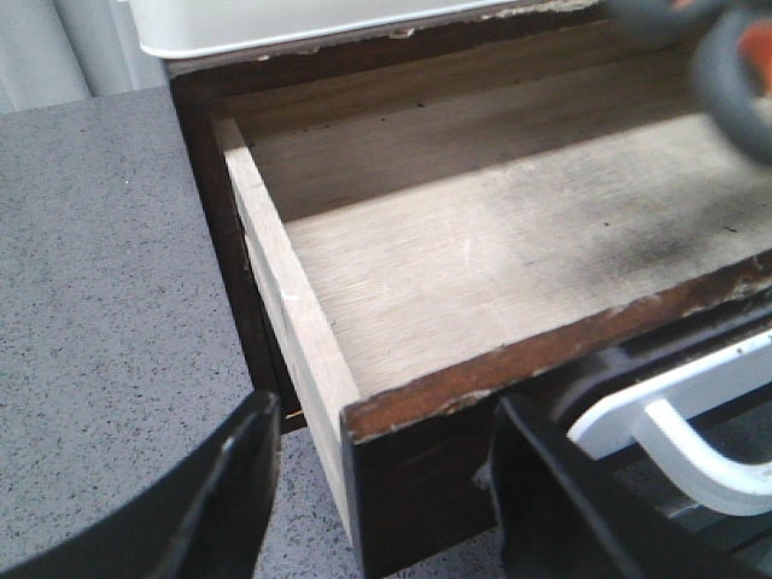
[request] For the next grasp on the drawer @ (475, 217), shift left or shift right?
[reply] Right
[request] Which way is the white handle @ (730, 487) from the hand, and how far along each of the hand's axes in centimetres?
[reply] Right 8.0 cm / down 2.5 cm / forward 1.4 cm
[request] if the hand moves 2.5 cm straight ahead, does it still fall short of the scissors @ (732, 54)
True or false?
[reply] True
